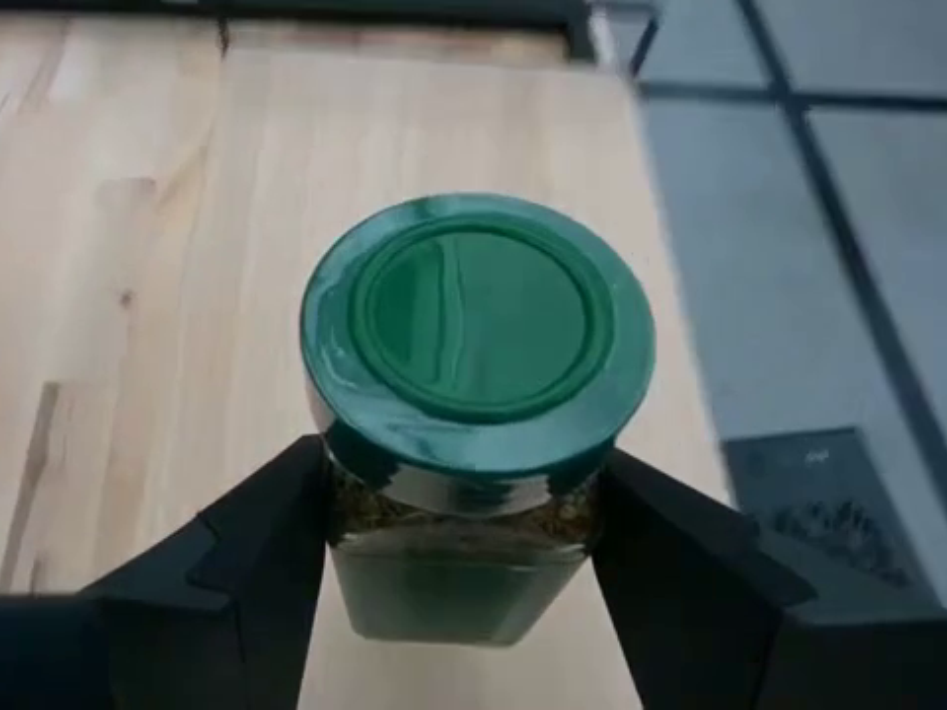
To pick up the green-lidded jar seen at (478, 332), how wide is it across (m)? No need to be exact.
The width across the green-lidded jar seen at (478, 332) works out to 0.04 meters.
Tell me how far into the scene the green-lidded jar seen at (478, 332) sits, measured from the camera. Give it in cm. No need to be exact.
From the lens, the green-lidded jar seen at (478, 332) is about 8 centimeters away.
